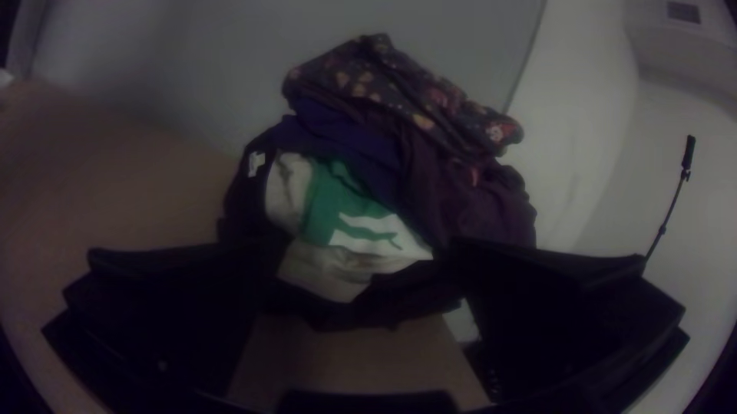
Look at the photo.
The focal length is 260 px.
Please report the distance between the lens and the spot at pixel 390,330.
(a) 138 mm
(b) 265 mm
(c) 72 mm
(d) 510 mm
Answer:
(b)
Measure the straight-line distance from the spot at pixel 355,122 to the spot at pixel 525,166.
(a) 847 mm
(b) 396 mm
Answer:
(a)
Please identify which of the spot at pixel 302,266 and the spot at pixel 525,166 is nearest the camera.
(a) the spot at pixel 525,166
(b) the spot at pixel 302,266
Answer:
(b)
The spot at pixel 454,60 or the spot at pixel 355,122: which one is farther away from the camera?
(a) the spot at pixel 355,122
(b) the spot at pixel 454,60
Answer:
(b)
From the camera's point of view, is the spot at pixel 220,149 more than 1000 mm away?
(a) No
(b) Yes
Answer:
(a)
